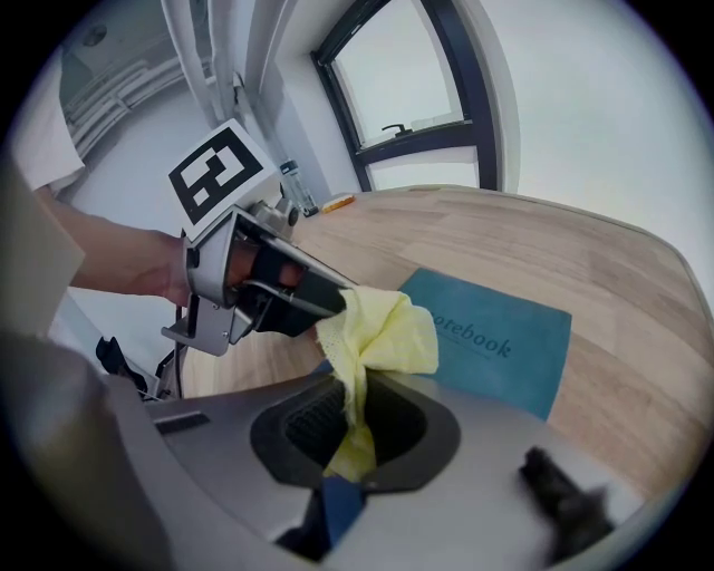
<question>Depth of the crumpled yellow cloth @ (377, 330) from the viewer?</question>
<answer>107 mm</answer>
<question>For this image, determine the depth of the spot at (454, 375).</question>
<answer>92 mm</answer>
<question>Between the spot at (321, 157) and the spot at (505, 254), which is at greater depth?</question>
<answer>the spot at (321, 157)</answer>
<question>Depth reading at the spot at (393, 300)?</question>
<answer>117 mm</answer>
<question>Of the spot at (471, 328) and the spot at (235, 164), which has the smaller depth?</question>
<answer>the spot at (235, 164)</answer>
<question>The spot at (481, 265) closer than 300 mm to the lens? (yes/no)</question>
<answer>yes</answer>
